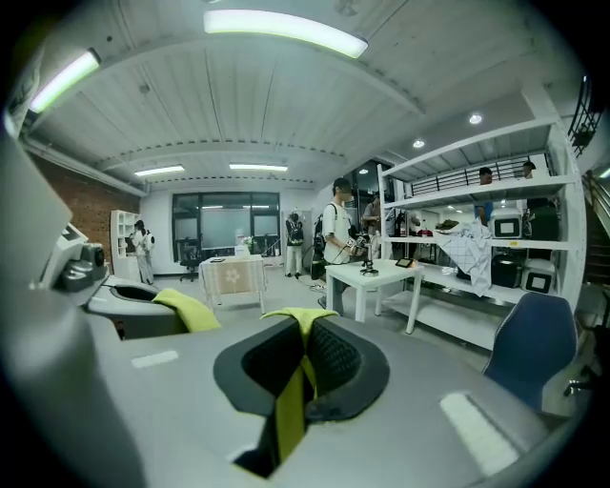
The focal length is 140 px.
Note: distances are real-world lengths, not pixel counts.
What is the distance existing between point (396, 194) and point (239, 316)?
8250 millimetres

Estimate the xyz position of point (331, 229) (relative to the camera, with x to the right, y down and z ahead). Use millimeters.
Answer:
(253, -133, 1471)

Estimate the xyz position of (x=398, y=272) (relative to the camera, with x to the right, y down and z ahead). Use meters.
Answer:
(0.764, 0.250, 1.064)

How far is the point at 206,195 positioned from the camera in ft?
12.954

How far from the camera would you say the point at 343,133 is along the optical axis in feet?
7.090

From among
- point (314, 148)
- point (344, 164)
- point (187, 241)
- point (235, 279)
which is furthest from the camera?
point (187, 241)

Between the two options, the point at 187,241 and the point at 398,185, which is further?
the point at 398,185

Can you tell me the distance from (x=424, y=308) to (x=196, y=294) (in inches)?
147.95

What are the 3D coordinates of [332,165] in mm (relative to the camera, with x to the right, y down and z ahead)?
(641, -1936, 3355)

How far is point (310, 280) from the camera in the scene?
330.4 cm

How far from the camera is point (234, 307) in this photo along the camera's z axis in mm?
1980

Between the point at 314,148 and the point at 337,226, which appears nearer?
the point at 337,226

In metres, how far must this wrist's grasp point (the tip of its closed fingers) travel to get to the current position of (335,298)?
1.484

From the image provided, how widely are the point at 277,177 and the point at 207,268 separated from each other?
3521 millimetres

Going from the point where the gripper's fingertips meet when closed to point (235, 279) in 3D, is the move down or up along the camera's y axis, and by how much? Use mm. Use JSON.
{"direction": "down", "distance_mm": 419}

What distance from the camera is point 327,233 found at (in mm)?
1486

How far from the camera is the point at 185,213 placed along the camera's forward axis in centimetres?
372.3

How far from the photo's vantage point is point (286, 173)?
392.9 centimetres

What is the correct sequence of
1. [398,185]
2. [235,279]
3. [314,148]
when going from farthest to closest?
[398,185]
[314,148]
[235,279]

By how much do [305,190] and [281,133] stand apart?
2687 mm

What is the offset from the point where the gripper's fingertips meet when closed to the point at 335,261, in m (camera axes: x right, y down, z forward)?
(0.318, 0.163, 1.450)

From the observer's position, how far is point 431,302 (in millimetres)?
1411

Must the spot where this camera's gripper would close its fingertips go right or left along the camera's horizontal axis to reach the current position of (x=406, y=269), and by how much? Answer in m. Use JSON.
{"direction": "right", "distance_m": 0.900}

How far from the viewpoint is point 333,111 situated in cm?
162.6

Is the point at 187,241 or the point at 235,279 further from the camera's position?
the point at 187,241

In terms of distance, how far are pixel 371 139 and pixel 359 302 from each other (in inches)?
108.77

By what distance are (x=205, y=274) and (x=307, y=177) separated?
3862 millimetres
